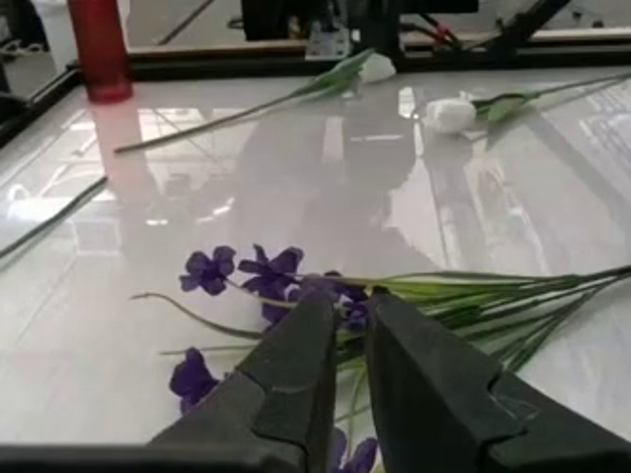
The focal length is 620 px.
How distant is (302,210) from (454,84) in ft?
1.009

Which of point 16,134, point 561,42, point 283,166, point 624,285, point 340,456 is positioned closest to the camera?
point 340,456

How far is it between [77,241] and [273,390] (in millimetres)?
387

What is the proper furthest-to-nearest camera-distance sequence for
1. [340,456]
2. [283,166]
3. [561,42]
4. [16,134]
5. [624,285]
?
[561,42], [16,134], [283,166], [624,285], [340,456]

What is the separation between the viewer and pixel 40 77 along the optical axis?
3610 millimetres

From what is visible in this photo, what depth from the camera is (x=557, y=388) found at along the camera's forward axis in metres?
0.294

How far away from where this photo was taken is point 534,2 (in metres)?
0.670

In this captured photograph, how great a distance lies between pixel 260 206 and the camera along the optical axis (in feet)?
1.485

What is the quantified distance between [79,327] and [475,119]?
1.315 ft

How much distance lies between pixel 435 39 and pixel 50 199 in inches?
18.82

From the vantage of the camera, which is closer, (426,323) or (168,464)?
(168,464)

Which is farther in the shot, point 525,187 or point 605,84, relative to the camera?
point 605,84

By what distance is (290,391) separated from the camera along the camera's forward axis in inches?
2.71

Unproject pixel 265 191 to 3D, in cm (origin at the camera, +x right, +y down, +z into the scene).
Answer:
(-3.9, -3.5, 47.3)

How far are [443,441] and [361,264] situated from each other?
0.319 meters

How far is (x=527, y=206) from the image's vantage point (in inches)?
17.17

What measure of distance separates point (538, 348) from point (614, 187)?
0.649 ft

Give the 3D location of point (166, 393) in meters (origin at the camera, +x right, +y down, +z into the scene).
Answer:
(-0.072, 0.076, 0.299)

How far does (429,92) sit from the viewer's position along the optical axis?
2.132 ft

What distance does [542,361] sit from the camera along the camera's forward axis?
12.14 inches

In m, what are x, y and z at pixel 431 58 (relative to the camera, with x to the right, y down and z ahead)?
(0.132, -0.204, 0.699)

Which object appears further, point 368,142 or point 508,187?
point 368,142

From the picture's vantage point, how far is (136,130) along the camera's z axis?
592 mm
